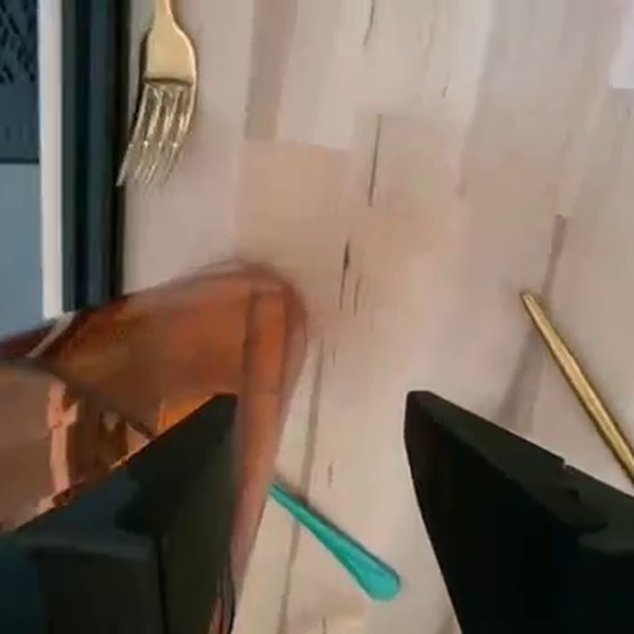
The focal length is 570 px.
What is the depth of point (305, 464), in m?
0.273
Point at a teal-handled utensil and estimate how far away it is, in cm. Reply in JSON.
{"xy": [335, 550], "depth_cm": 28.1}
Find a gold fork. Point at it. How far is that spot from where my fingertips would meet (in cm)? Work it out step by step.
Where the fingertips would meet: at (326, 422), depth ≈ 11.0 cm
Gold fork: at (161, 97), depth ≈ 23.4 cm
Forward = object depth - fingertip depth = 23.4 - 11.0 = 12.4 cm
Right of the fingertips ≈ -5.7 cm
Down from the fingertips ≈ -11.2 cm
Total distance = sqrt(forward^2 + right^2 + down^2) = sqrt(12.4^2 + (-5.7)^2 + (-11.2)^2) = 17.7 cm
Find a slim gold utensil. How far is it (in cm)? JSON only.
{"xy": [590, 404], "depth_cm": 22.7}
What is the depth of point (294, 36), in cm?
21.7
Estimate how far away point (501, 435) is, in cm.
8.5
